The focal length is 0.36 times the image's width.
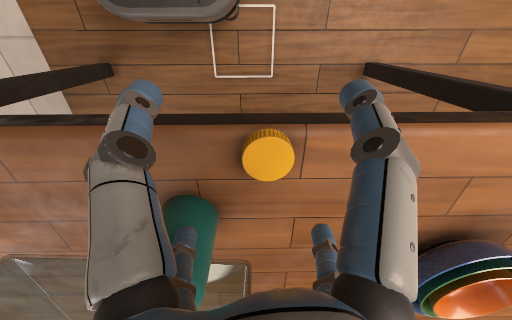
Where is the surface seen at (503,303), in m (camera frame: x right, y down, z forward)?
(0.323, 0.188, 0.258)

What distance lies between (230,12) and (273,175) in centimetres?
75.9

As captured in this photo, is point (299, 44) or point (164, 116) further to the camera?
point (299, 44)

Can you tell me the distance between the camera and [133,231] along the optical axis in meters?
0.045

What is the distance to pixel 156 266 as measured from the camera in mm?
42

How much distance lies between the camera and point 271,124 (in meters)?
0.188

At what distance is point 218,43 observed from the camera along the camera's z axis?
0.850m

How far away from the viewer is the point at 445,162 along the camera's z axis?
204 mm

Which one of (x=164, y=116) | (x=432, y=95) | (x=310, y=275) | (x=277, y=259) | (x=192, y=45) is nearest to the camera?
(x=164, y=116)

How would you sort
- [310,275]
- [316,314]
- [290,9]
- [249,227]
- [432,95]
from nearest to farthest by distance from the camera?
[316,314] < [249,227] < [310,275] < [432,95] < [290,9]

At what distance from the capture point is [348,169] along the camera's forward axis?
0.207 m

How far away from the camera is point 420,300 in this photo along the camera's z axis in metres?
0.260

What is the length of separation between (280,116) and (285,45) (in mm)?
802

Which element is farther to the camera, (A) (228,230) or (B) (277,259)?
(B) (277,259)

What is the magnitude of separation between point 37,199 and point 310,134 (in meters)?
0.307

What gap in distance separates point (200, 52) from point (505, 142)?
94.8 centimetres

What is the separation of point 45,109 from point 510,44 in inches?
86.13

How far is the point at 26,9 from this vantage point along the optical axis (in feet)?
2.558

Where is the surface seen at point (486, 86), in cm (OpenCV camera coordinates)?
(51.1, -16.3, 43.7)

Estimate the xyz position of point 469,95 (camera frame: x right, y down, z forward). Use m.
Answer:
(0.504, -0.152, 0.466)

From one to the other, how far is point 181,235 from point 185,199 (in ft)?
0.245

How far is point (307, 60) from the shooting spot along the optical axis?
890mm
